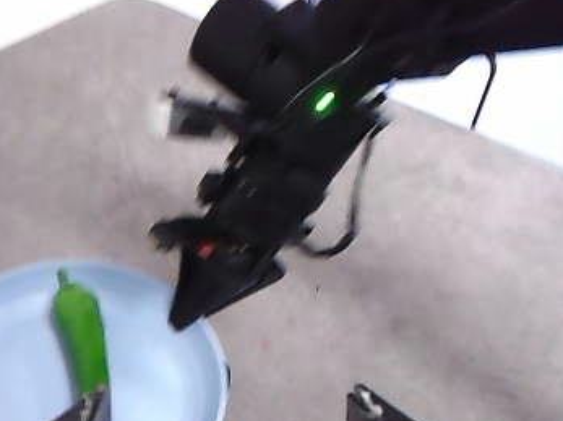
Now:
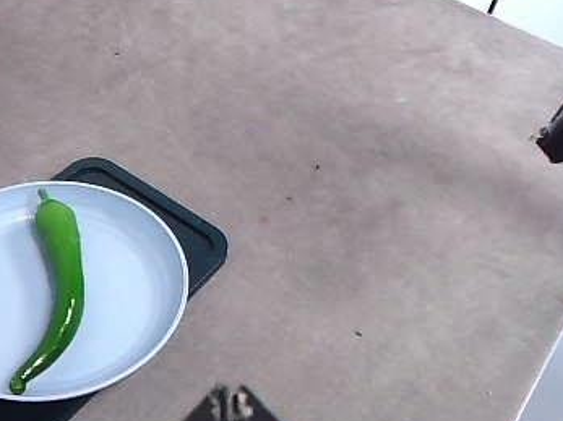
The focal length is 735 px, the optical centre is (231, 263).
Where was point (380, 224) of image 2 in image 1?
[383, 346]
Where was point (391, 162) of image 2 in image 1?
[391, 281]
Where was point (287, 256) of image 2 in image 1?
[292, 383]
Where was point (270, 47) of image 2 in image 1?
hidden
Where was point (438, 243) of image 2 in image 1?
[444, 365]
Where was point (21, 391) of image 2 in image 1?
out of view
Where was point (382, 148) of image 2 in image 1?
[380, 267]
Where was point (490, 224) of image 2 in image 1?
[494, 342]
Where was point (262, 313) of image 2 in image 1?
out of view
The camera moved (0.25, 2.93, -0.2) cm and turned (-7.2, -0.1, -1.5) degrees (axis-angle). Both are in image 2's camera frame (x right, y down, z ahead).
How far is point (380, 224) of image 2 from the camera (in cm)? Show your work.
Match in image 1: (383, 346)
Lens distortion: small
Corrected for the turn = (383, 346) rotated by (7.2, 0.1, 1.5) degrees = (382, 257)
Disparity in y = 257 - 224 = 33 px
Pixels from centre = 257 - 263 = -6 px
Depth = (focal length * move down - pixels from centre * move ahead) / disparity = (735 * 2.93 - (-6) * (-0.2)) / 33 = (2153.55 - 1.2) / 33 = 2152.35 / 33 = 65.2 cm
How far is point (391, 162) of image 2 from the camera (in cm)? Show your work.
Match in image 1: (391, 281)
Lens distortion: small
Corrected for the turn = (391, 281) rotated by (7.2, 0.1, 1.5) degrees = (394, 193)
Disparity in y = 193 - 162 = 31 px
Pixels from centre = 193 - 263 = -70 px
Depth = (focal length * move down - pixels from centre * move ahead) / disparity = (735 * 2.93 - (-70) * (-0.2)) / 31 = (2153.55 - 14) / 31 = 2139.55 / 31 = 69.0 cm
